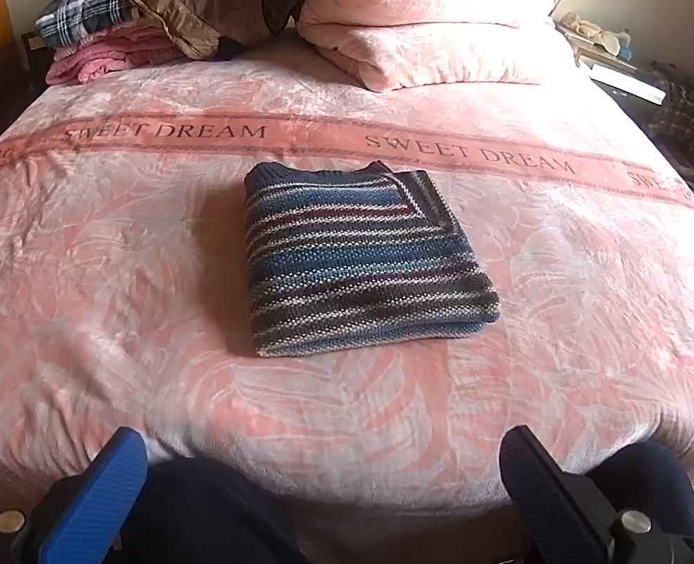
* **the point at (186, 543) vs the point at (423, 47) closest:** the point at (186, 543)
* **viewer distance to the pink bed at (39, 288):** 19in
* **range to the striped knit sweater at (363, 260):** 19in
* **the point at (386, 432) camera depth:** 16in
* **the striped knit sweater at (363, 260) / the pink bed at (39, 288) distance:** 17in
